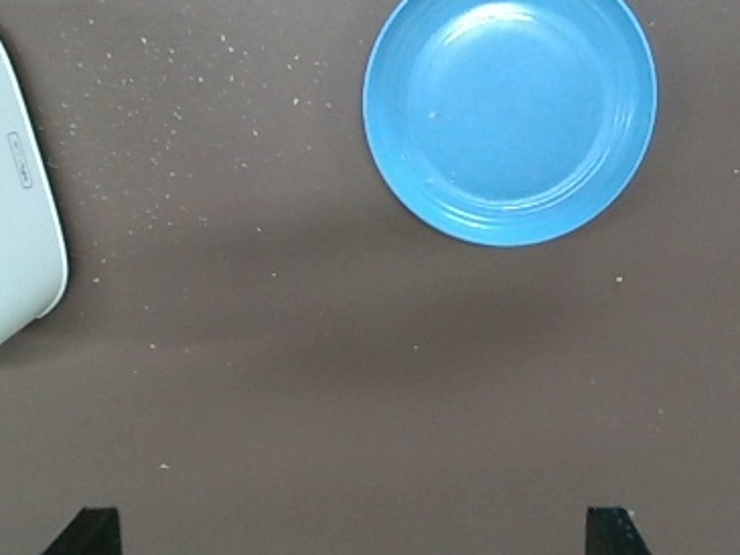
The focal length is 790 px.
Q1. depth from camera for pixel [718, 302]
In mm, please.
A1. Roughly 581 millimeters.

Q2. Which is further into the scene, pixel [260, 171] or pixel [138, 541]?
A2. Pixel [138, 541] is further away.

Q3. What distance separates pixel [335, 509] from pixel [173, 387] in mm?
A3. The distance is about 161 millimeters.

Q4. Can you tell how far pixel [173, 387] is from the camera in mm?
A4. Maybe 612 millimeters.

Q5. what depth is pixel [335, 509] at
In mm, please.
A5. About 640 millimeters from the camera.

